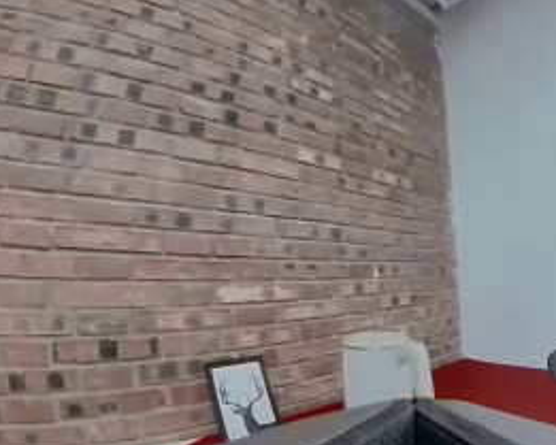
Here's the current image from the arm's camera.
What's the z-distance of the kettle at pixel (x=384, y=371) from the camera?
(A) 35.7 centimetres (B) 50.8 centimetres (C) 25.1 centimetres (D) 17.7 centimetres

B

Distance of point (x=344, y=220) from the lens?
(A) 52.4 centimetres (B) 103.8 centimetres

B

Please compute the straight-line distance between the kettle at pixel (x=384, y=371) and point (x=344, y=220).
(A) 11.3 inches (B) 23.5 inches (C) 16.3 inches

B

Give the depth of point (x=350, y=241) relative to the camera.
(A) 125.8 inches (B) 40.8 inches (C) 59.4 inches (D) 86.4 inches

B

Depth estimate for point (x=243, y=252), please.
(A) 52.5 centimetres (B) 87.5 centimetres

B

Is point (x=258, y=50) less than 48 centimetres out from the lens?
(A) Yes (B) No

B

